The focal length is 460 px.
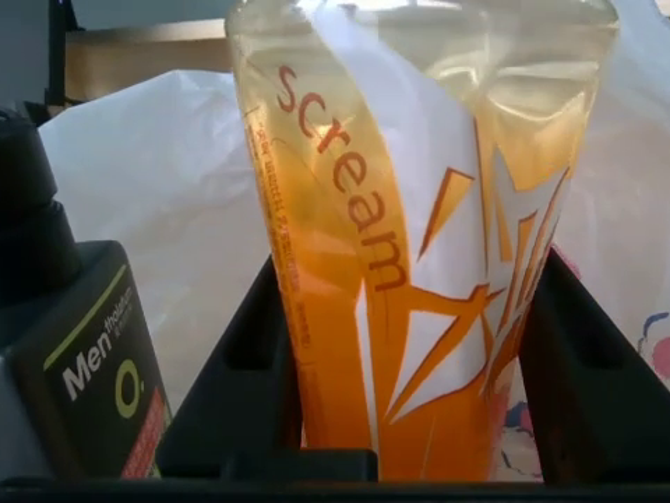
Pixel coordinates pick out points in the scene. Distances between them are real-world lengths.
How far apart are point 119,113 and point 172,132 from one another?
0.02 metres

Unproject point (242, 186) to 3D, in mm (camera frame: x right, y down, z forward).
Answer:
(-38, -26, 191)

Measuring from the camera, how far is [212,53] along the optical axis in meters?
0.57

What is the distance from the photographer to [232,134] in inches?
7.30

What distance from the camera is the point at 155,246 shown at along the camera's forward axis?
0.609ft

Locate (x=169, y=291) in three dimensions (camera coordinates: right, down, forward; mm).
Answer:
(-65, 16, 189)

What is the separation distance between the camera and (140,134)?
0.573ft

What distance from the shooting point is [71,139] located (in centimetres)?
16.4

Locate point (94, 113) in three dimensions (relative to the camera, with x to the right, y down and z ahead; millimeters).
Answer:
(-83, -48, 166)

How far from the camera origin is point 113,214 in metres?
0.18

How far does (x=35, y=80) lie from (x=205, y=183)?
40.3 centimetres

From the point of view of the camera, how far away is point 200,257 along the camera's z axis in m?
0.19

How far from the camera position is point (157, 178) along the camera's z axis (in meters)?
0.18

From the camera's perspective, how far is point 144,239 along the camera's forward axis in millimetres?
183
